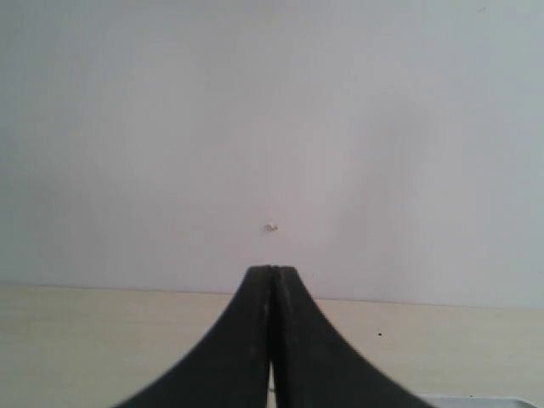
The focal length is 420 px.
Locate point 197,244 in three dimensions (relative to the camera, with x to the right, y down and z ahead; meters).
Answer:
(-0.119, 0.097, 0.681)

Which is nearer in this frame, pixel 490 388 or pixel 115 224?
pixel 490 388

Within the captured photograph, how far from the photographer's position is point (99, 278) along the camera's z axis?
673 millimetres

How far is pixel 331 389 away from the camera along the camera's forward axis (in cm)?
6.3

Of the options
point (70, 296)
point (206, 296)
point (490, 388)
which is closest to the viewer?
point (490, 388)

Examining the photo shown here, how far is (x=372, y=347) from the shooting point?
61.1 cm

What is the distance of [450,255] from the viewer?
756 millimetres

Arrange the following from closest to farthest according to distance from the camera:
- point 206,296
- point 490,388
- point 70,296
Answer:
point 490,388, point 70,296, point 206,296

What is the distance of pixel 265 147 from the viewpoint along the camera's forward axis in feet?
2.14

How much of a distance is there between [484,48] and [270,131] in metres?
0.36

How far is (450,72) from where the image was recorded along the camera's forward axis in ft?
2.18

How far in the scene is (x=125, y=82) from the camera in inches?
23.58

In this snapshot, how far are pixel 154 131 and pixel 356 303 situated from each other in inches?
17.95

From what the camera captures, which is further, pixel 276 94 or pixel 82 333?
pixel 276 94

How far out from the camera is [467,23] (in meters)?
0.65

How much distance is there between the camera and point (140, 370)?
494 millimetres

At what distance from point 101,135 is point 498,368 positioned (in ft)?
2.16

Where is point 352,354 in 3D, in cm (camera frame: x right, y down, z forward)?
(1.5, 3.0, 7.5)

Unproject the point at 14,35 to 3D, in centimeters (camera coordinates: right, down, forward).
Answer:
(-34.3, -20.0, 56.4)

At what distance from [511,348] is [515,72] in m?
0.44

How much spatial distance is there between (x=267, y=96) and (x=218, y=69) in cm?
8.2

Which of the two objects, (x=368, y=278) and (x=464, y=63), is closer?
(x=464, y=63)

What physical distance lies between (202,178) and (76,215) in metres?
0.20
